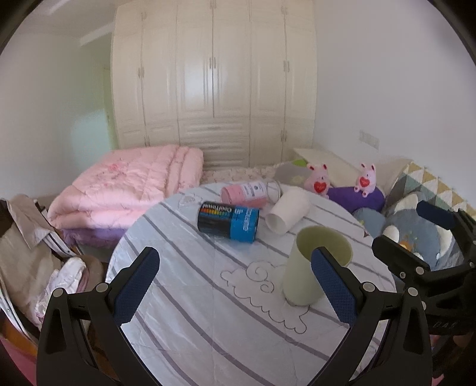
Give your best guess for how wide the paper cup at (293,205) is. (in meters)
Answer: roughly 0.06 m
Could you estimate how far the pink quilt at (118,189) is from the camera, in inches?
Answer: roughly 32 in
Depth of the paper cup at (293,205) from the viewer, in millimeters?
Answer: roughly 351 mm
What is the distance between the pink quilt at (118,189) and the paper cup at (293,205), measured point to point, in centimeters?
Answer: roughly 85 cm
